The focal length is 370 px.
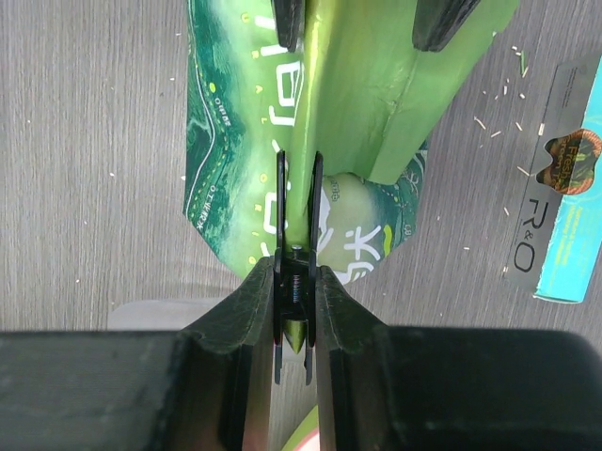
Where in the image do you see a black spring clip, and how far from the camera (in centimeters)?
[297, 299], 13.5 centimeters

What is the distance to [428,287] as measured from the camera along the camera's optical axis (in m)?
0.335

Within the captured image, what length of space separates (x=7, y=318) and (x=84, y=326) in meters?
0.070

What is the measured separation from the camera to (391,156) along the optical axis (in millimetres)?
174

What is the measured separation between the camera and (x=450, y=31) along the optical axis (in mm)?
118

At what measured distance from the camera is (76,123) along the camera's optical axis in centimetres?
30.3

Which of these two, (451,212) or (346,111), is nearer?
(346,111)

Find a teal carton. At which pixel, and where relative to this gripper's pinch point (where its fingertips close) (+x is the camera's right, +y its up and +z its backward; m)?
(564, 216), offset (0.202, 0.024, -0.127)

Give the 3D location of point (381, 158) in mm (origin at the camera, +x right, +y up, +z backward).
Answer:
(37, 31, -173)

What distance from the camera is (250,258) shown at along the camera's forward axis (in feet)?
0.583

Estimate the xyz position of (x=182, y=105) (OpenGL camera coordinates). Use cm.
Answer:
(-9.9, 9.8, -30.2)

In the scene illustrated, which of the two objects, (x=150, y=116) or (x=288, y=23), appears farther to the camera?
(x=150, y=116)

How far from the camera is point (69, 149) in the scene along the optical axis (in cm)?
30.7

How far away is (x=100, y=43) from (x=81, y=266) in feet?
0.621

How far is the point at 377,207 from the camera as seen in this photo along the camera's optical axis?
0.186m

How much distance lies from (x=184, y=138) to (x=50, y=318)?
210mm

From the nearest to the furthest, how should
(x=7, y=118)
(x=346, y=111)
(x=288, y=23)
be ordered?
(x=288, y=23), (x=346, y=111), (x=7, y=118)

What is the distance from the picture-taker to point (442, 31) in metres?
0.118

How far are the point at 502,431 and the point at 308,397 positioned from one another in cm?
36.0
